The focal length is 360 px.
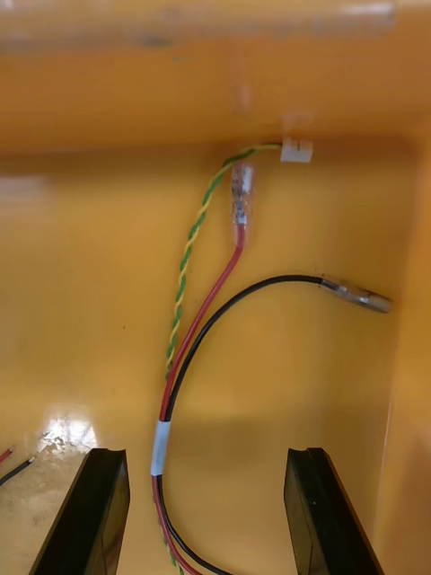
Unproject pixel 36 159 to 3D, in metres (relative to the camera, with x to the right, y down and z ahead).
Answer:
(-0.048, -0.036, 0.099)

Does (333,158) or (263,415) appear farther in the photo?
(263,415)

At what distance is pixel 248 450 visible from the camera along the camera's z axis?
0.127 meters

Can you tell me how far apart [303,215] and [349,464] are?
93 millimetres

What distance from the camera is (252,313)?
0.368 feet

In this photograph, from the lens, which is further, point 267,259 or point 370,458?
point 370,458

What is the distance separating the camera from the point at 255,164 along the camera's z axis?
0.100m

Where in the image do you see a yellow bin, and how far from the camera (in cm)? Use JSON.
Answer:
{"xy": [90, 315], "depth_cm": 11.2}

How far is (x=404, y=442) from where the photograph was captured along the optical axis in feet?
0.383

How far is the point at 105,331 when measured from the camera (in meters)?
0.114

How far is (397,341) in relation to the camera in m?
0.114

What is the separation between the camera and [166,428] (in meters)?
0.121

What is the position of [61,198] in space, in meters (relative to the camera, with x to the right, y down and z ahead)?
(-0.042, -0.026, 0.102)

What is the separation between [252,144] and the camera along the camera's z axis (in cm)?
9.7

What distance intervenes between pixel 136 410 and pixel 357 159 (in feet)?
0.346

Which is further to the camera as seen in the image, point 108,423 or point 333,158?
point 108,423

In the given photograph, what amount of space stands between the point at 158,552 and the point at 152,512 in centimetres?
2.1

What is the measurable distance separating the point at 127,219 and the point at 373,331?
85 mm
